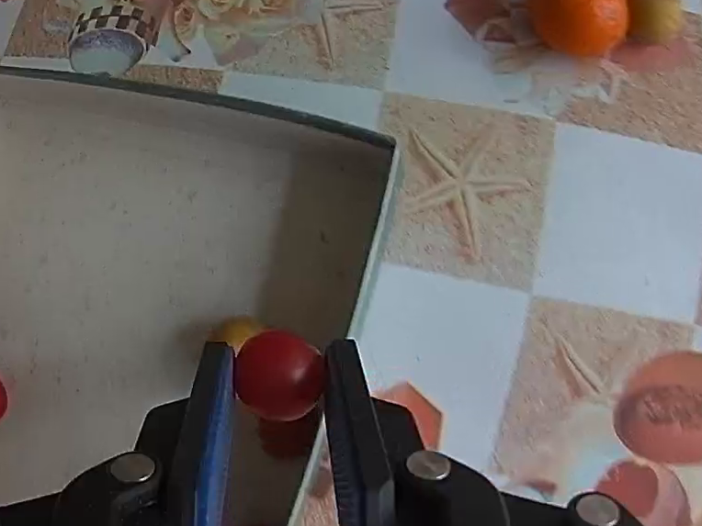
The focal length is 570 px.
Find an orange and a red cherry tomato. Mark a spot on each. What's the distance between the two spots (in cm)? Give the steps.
Orange: at (577, 4), depth: about 16.4 cm
Red cherry tomato: at (277, 368), depth: about 11.6 cm
Difference in the image plane: about 14.7 cm
Depth difference = 16.4 - 11.6 = 4.8 cm
Distance = sqrt(difference in the image plane^2 + depth difference^2) = sqrt(14.7^2 + 4.8^2) = 15.5 cm
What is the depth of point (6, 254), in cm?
23.7
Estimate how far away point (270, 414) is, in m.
0.118
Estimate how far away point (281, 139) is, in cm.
20.1
